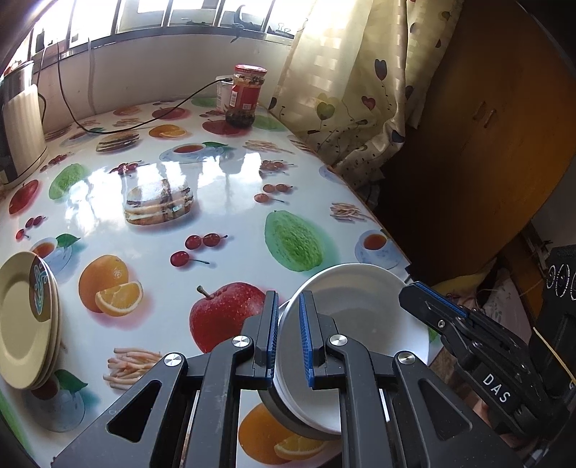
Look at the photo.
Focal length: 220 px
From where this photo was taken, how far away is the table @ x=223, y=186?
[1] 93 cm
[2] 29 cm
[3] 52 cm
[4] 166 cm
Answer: 2
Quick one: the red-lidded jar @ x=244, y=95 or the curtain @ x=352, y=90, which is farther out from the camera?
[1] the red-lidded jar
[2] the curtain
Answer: 2
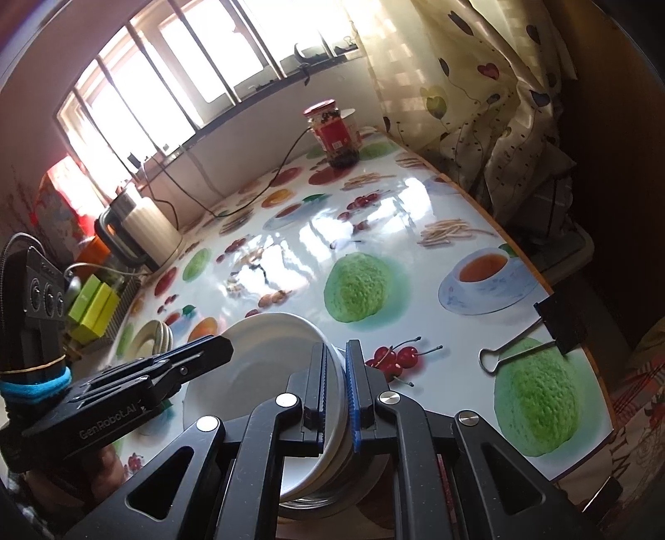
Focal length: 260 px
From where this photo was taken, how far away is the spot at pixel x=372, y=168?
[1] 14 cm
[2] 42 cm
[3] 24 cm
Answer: 2
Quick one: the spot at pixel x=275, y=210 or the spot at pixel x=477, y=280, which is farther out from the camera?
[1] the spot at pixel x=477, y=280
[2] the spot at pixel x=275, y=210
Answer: 2
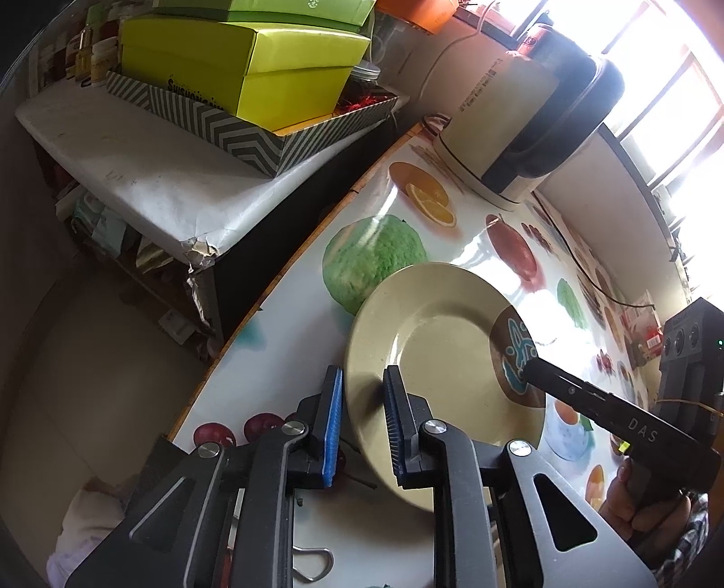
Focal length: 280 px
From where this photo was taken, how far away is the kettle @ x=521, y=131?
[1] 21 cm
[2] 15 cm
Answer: 1
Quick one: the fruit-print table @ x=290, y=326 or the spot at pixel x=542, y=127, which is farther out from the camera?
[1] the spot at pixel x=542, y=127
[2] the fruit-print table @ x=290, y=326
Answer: 1
